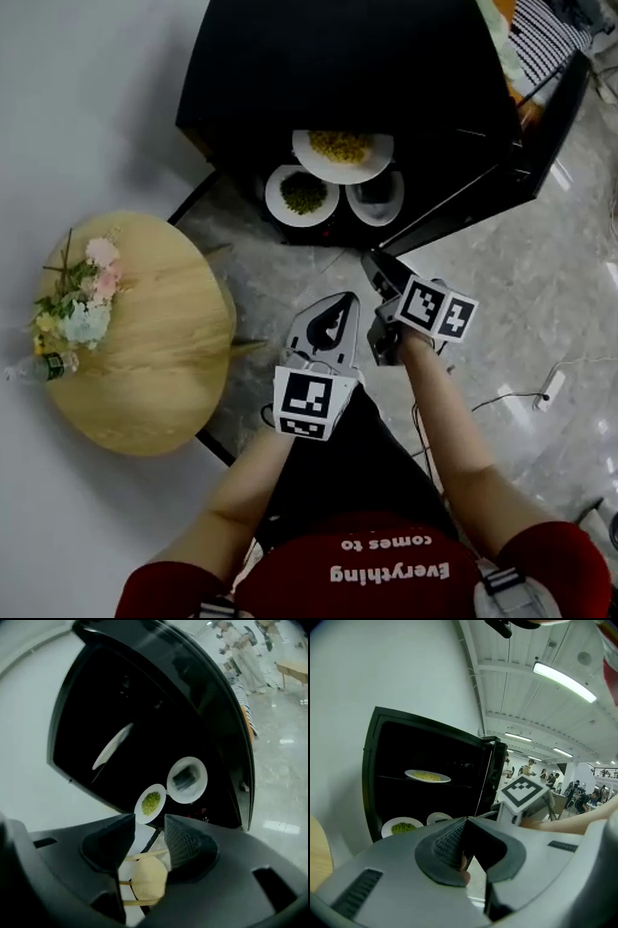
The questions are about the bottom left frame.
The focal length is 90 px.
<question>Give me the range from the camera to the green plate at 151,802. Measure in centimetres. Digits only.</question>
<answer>30.0</answer>
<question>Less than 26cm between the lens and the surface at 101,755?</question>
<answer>yes</answer>
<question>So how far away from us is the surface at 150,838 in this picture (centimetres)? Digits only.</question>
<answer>91.2</answer>
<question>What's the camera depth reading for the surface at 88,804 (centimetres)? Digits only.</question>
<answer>60.3</answer>
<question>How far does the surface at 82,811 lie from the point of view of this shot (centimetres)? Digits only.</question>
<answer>57.8</answer>
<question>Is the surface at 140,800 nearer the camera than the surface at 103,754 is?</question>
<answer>no</answer>
